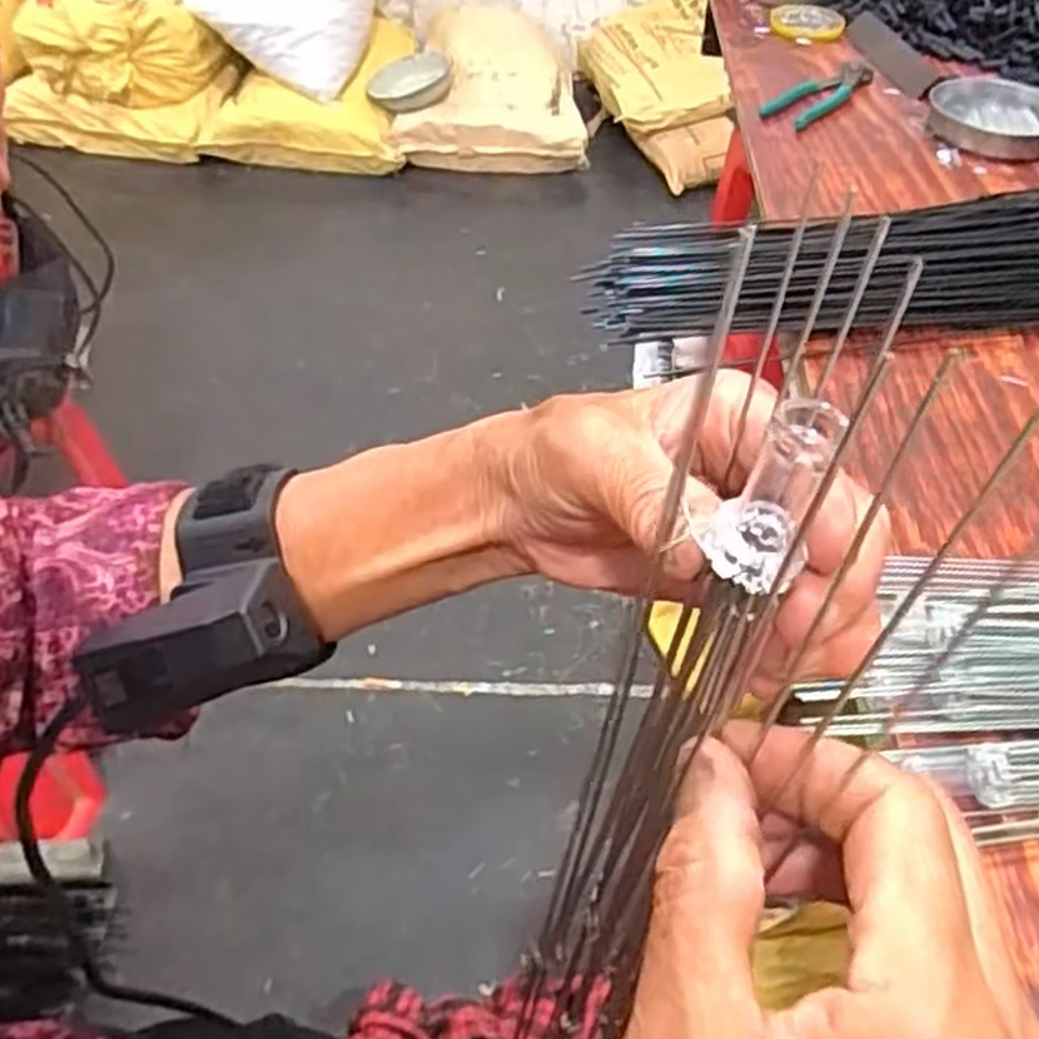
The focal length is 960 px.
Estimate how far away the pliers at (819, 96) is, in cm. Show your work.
Opposite edges: (763, 120), (866, 65)
True span across the view ≈ 11.6 cm
Span in the image = √((866 - 763)² + (120 - 65)²) = 117 px
Depth = focal length × true span / span in the image = 960 × 11.6 / 117 = 95.2 cm
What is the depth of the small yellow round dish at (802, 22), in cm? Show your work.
Opposite edges: (768, 24), (845, 24)
True span across the view ≈ 9.0 cm
Span in the image = 845 - 768 = 77 px
Depth = focal length × true span / span in the image = 960 × 9.0 / 77 = 112.2 cm
